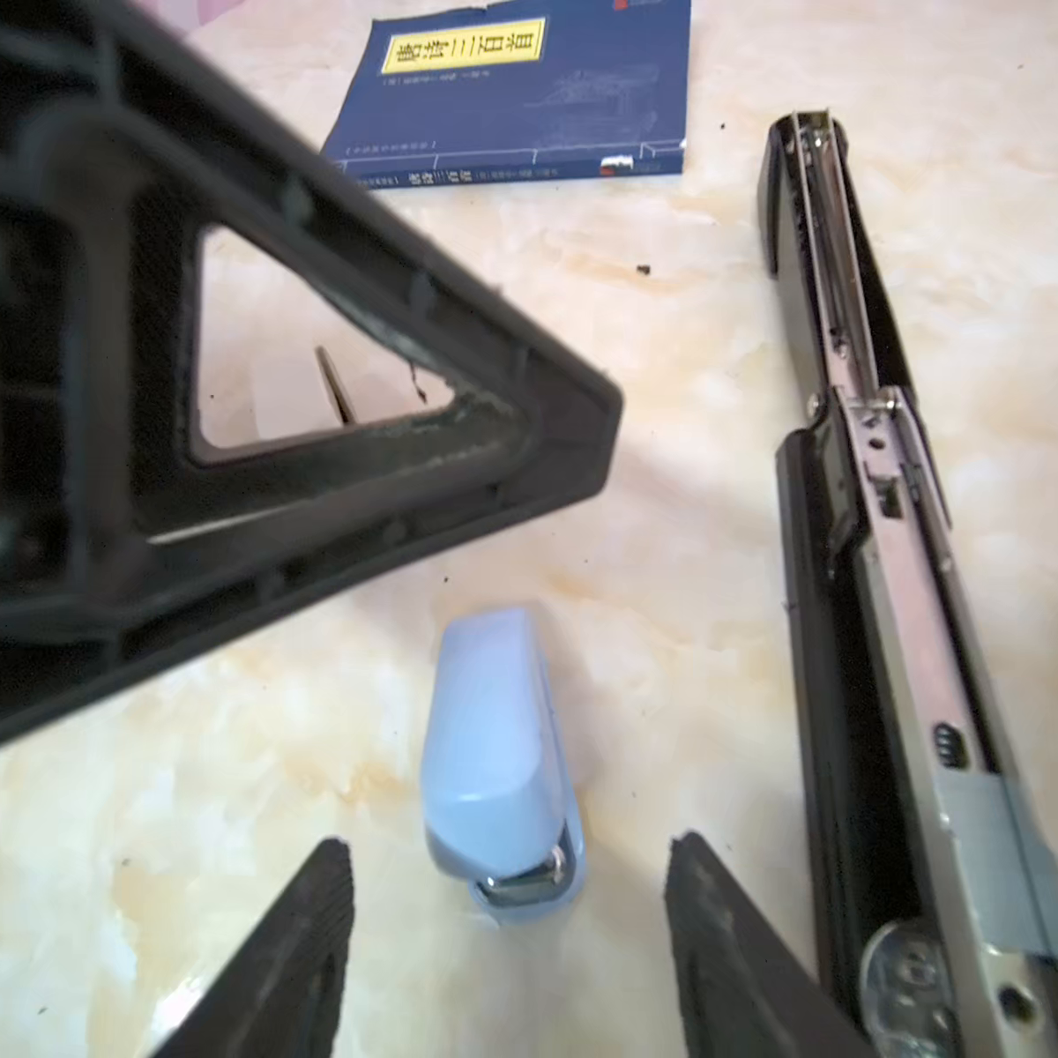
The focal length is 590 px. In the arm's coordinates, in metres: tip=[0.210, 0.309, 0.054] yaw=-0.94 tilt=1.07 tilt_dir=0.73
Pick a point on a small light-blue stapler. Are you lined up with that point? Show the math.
Small light-blue stapler: at (493, 750)
Going straight down, the gripper lands at: (508, 874)
Gap right in the picture ≈ -0.002 m
Gap up in the picture ≈ 0.018 m
Picture right, in the arm's axes = (cos(yaw), sin(yaw)) = (cos(-0.94), sin(-0.94)) = (0.590, -0.808)
Picture up, in the arm's axes = (-sin(yaw), cos(yaw)) = (0.808, 0.590)
Move = gap right * picture right + gap up * picture up = -0.002 * (0.590, -0.808) + 0.018 * (0.808, 0.590) = (0.013, 0.012) m
Goal = tip + move = (0.210, 0.309) + (0.013, 0.012) = (0.223, 0.321) m
Length of the move = sqrt(0.013^2 + 0.012^2) = 0.018 m
Lined up (within 0.02 m)? 0.018 < 0.02, so yes
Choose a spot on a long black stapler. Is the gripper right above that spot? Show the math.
Long black stapler: at (854, 512)
Going straight down, the gripper lands at: (508, 874)
Gap right in the picture ≈ 0.081 m
Gap up in the picture ≈ 0.068 m
Picture right, in the arm's axes = (cos(yaw), sin(yaw)) = (cos(-0.94), sin(-0.94)) = (0.590, -0.808)
Picture up, in the arm's axes = (-sin(yaw), cos(yaw)) = (0.808, 0.590)
Move = gap right * picture right + gap up * picture up = 0.081 * (0.590, -0.808) + 0.068 * (0.808, 0.590) = (0.103, -0.025) m
Goal = tip + move = (0.210, 0.309) + (0.103, -0.025) = (0.313, 0.284) m
Length of the move = sqrt(0.103^2 + (-0.025)^2) = 0.106 m
Lined up (within 0.02 m)? 0.106 >= 0.02, so no
